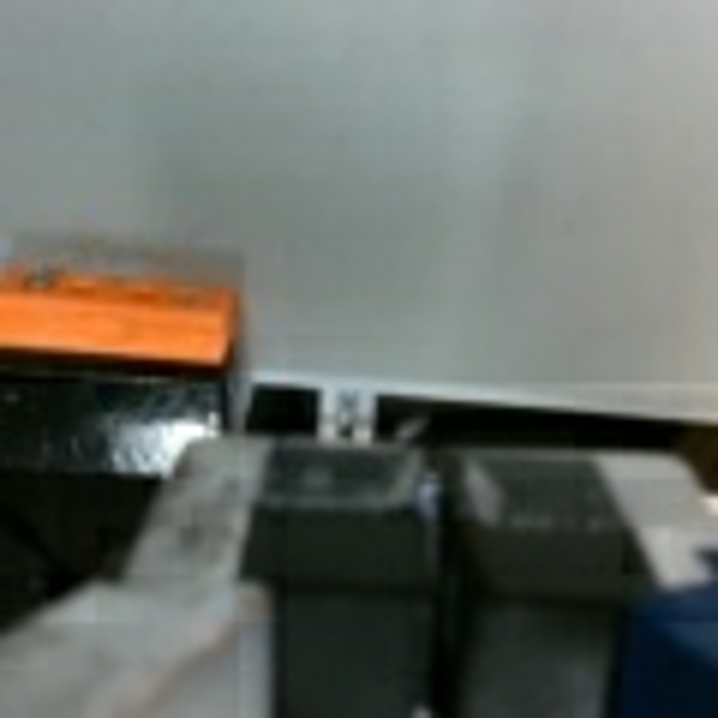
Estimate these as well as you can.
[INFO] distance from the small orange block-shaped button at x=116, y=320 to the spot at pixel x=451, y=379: 3 in
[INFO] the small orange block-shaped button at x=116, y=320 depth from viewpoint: 9 in
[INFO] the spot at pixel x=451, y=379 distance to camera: 10 in
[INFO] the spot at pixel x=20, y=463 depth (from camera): 9 in
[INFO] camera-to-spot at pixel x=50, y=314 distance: 9 in
